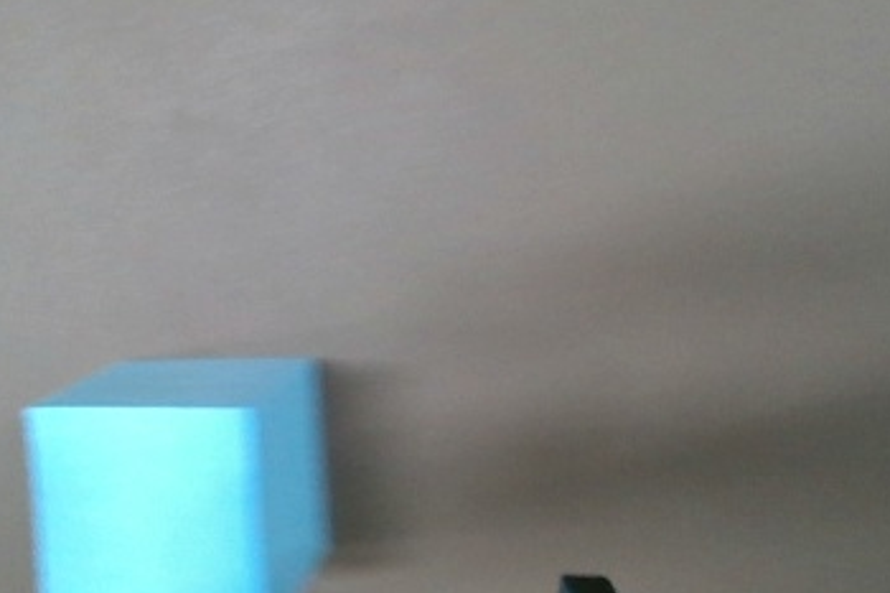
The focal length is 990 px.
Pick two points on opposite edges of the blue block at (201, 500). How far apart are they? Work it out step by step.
Real size ~ 8.3 cm
Opposite edges: (31, 500), (324, 500)
Apparent size = 324 - 31 = 293 px
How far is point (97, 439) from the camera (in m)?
0.253
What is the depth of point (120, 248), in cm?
30.7
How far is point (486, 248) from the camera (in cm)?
28.2
